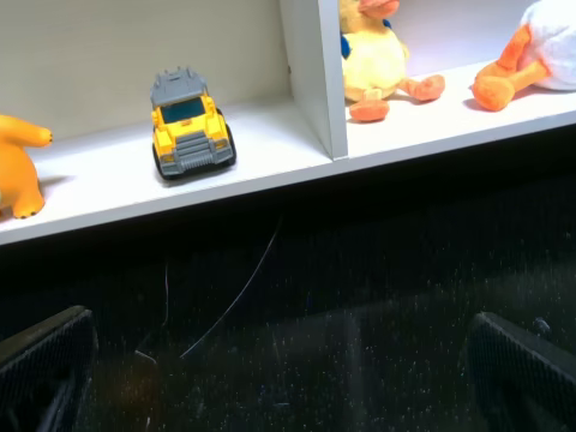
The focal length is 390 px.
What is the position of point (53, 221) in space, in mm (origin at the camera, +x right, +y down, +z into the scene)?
(-183, 4, 289)

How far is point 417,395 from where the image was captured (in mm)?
243

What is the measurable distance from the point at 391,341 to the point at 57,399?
0.771 ft

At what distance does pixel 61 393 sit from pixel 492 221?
0.372m

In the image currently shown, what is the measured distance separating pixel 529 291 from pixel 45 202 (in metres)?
0.388

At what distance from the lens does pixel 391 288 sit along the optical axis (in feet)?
1.044

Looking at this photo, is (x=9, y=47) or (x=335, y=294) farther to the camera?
(x=9, y=47)

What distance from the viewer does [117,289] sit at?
1.182 feet

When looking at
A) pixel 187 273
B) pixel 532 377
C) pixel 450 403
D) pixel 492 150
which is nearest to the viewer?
pixel 532 377

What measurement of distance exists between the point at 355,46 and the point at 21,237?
321mm

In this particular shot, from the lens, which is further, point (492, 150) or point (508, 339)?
point (492, 150)

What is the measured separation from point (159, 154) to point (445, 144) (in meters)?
0.213

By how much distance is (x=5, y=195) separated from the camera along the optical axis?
10.91 inches

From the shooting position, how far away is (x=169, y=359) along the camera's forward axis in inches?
11.30

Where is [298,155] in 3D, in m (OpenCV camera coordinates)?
(0.007, -0.049, 0.316)

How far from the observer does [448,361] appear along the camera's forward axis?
259mm

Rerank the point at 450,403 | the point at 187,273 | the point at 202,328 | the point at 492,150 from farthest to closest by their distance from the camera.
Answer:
the point at 492,150, the point at 187,273, the point at 202,328, the point at 450,403

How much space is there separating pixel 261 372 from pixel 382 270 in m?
0.133

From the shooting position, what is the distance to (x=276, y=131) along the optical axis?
36.3cm

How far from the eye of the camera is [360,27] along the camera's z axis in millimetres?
343

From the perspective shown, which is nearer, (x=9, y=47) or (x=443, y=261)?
(x=443, y=261)

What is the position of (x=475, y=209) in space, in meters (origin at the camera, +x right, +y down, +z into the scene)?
(0.179, -0.006, 0.387)

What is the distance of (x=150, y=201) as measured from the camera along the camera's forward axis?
293 millimetres
